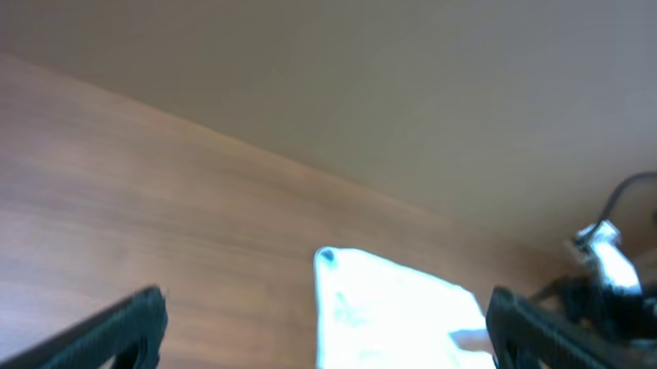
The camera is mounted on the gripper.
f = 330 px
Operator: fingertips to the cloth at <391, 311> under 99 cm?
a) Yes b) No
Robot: a
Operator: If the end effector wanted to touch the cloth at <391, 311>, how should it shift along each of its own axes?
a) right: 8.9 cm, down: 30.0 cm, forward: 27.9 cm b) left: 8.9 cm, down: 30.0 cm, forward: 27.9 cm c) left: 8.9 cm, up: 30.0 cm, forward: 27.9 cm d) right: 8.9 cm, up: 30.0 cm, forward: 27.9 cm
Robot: a
